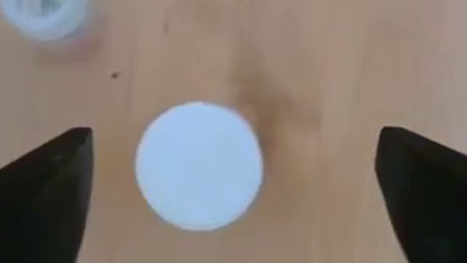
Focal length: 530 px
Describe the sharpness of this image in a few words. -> Soft and slightly blurry.
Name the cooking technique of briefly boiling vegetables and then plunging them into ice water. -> Blanching
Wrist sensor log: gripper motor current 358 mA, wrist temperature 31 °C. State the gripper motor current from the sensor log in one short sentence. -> The gripper motor current is 358 mA.
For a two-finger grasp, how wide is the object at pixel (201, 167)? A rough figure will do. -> 0.05 meters.
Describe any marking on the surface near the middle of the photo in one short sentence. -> There is a darker brown smudge or shadow on the light brown surface.
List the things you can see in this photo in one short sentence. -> A white round object, part of another whitish object at the top left, and two dark gripper fingers over a wooden surface.
